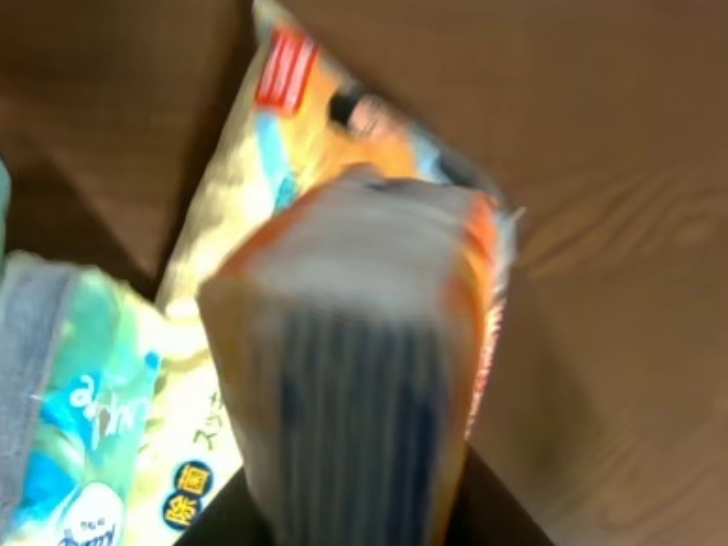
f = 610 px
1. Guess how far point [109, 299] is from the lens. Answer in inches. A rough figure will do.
6 inches
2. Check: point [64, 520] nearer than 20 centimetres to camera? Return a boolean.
true
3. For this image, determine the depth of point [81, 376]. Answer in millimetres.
143 millimetres
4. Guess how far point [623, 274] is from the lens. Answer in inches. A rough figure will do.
18 inches
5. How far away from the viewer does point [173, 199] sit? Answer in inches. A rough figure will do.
8 inches
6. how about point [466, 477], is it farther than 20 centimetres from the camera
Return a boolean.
false
